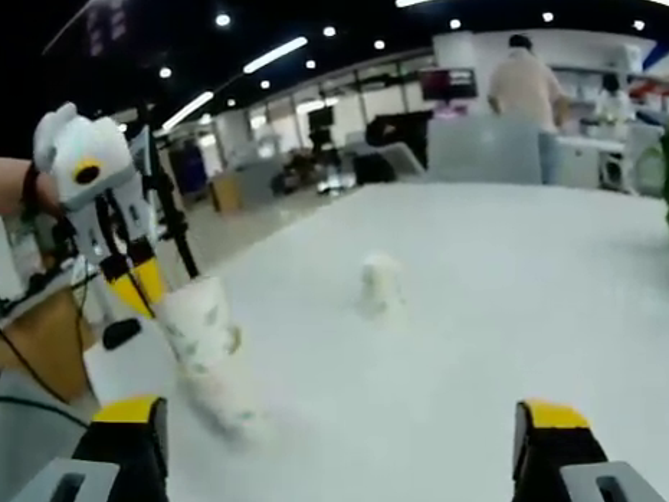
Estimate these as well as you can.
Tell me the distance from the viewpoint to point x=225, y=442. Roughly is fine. about 26 cm
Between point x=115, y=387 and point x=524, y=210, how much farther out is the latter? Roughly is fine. about 32 cm
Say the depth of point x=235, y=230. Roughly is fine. about 419 cm
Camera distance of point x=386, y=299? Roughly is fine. about 39 cm
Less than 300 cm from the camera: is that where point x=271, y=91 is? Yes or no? no
